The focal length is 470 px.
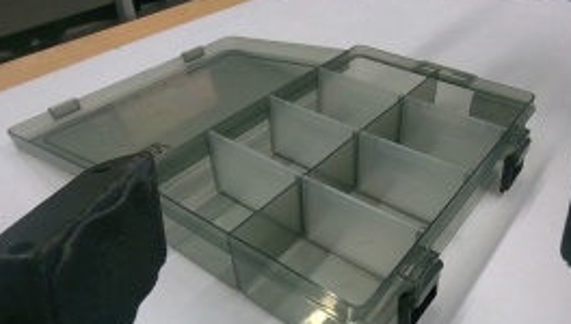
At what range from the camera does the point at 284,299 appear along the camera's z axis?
0.614ft

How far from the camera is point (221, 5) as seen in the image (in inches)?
23.12

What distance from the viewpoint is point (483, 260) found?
223 millimetres

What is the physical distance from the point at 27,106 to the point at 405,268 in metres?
0.314

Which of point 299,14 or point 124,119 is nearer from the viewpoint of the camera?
point 124,119

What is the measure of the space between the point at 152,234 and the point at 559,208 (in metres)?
0.241

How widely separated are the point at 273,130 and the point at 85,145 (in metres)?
0.126

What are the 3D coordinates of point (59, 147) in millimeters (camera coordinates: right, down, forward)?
(-140, -8, 307)

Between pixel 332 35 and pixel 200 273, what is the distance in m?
0.310

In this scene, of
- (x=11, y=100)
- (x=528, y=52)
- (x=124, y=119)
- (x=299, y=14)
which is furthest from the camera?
(x=299, y=14)

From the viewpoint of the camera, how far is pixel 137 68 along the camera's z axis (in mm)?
415

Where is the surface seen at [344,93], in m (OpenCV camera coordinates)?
(0.039, -0.043, 0.301)

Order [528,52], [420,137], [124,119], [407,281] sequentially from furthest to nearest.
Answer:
[528,52]
[124,119]
[420,137]
[407,281]

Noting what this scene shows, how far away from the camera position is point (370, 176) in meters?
0.257

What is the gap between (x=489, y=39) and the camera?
17.83 inches

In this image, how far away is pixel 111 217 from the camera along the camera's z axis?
0.078 meters

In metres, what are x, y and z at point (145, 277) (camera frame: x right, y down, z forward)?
(-0.026, 0.022, 0.089)

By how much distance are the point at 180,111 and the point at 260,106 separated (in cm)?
9.5

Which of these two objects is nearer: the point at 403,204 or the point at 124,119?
the point at 403,204

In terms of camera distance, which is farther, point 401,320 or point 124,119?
point 124,119

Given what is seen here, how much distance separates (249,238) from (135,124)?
174 mm

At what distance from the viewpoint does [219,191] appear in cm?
27.0

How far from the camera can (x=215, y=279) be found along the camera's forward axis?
222 mm
